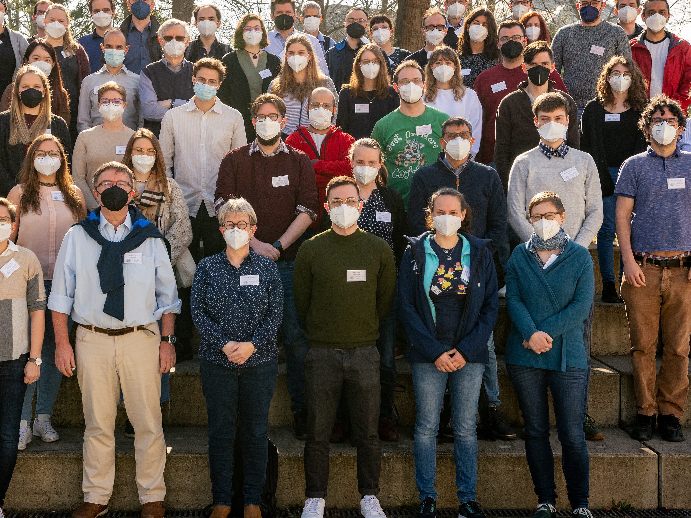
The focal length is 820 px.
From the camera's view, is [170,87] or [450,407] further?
[170,87]

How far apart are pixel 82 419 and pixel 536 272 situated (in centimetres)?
330

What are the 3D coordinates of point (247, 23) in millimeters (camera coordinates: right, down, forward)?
(-887, -2127, 7441)

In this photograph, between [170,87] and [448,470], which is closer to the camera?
[448,470]

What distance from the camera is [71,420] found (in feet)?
19.0

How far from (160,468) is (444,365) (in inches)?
72.7

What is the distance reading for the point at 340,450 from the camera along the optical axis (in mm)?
5399

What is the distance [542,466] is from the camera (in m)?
5.13

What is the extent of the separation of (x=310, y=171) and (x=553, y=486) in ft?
8.49

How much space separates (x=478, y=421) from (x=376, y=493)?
1.05m

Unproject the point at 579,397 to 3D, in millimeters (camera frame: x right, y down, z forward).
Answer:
(1391, 832, 5072)

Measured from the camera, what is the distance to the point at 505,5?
22.3 m

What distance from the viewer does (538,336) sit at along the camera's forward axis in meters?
4.99

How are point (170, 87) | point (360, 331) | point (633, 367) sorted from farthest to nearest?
point (170, 87)
point (633, 367)
point (360, 331)

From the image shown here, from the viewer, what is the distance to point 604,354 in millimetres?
6864

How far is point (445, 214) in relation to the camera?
5.05m

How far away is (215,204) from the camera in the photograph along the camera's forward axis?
5.76 m

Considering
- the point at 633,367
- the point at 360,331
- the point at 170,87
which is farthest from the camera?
the point at 170,87

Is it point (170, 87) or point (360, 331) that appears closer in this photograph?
point (360, 331)

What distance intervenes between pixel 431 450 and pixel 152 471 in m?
1.71

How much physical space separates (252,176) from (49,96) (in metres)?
1.73

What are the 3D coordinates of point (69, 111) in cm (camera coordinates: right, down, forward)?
(-240, -128, 699)

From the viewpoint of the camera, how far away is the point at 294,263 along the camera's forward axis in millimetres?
5528
